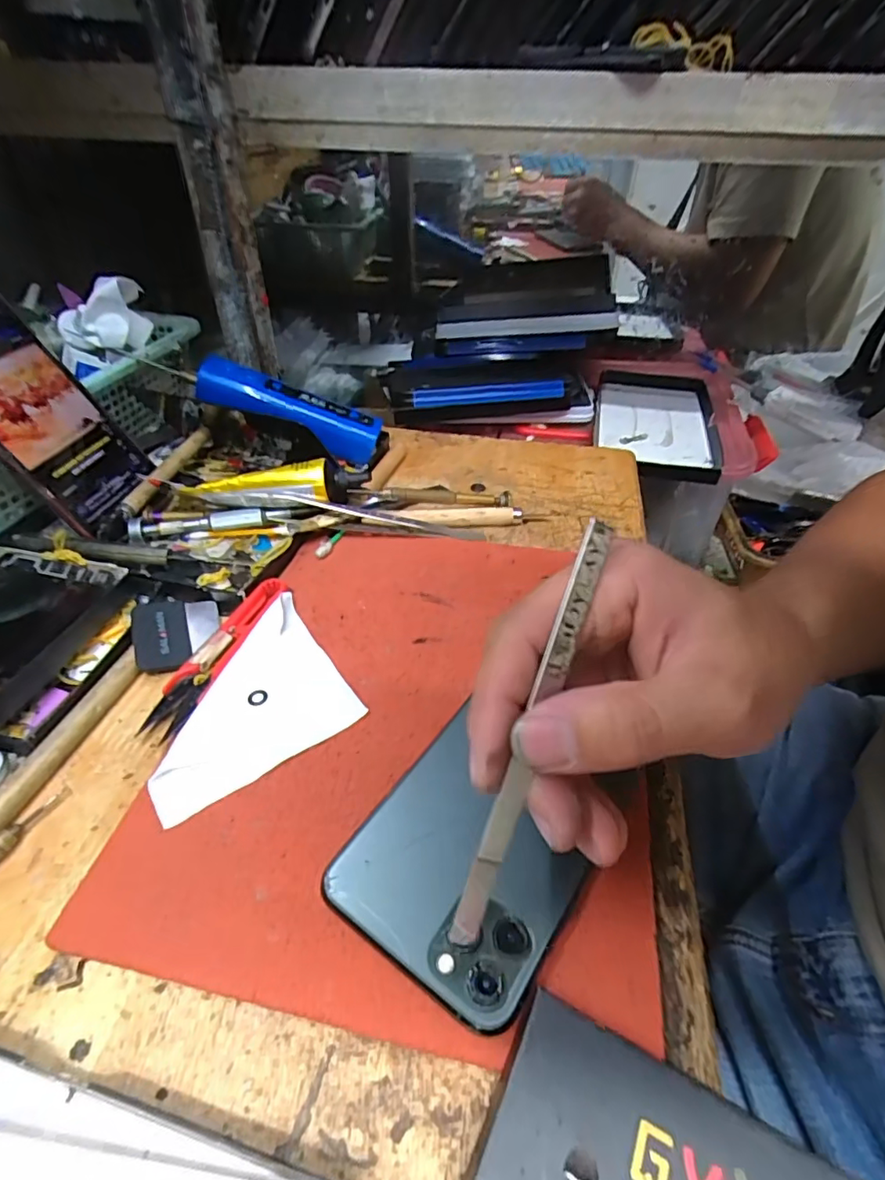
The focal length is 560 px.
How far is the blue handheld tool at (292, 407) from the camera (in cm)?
40.9
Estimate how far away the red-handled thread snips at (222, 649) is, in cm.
27.8
